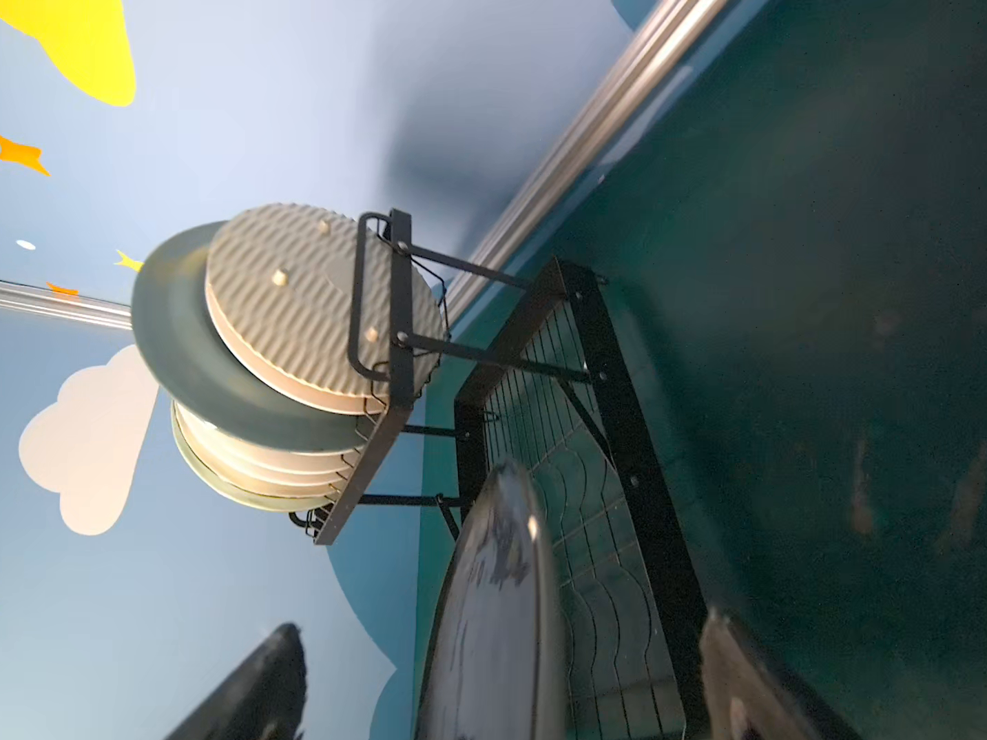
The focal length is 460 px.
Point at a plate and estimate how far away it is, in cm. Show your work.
Location: (200, 371)
Opposite edges: (154, 251), (298, 451)
Span in pixels = √((298 - 154)² + (451 - 251)²) = 246 px
True span ≈ 17.8 cm
Distance from the camera = focal length · true span / span in pixels = 460 · 17.8 / 246 = 33.3 cm
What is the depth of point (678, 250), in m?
0.43
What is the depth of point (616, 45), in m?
0.43
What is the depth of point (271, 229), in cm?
34.2
